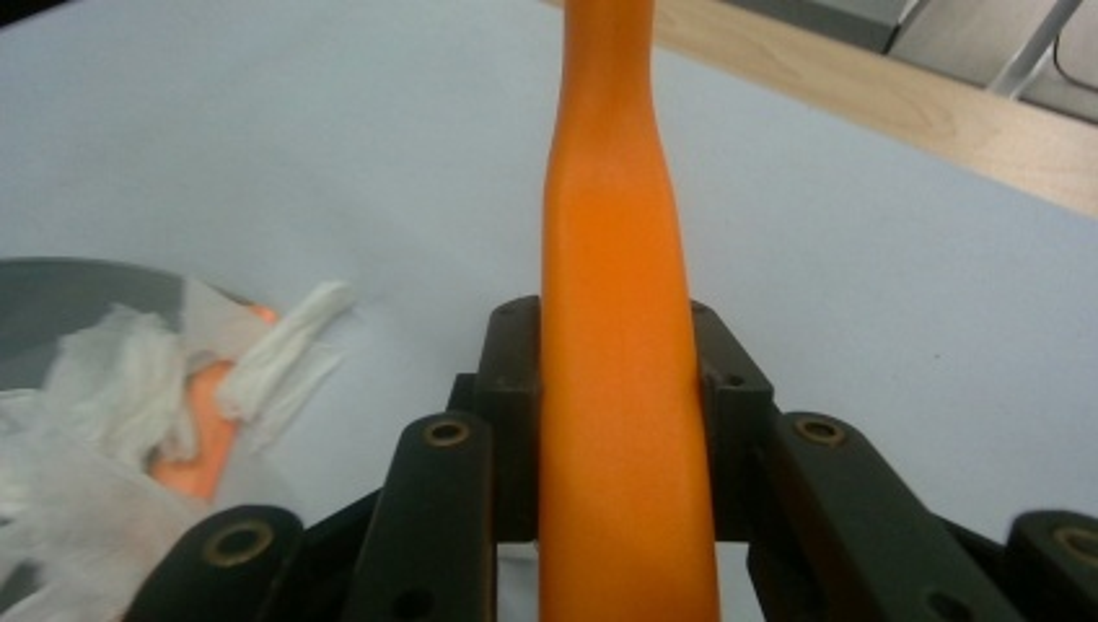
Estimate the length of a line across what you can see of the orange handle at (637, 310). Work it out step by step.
Actual size ~ 2.2 cm
Endpoints: (545, 313), (690, 309)
Size in the image = sqrt((690 - 545)**2 + (313 - 309)**2) = 145 px
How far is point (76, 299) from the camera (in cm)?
19.9
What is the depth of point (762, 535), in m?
0.07
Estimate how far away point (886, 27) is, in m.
1.37
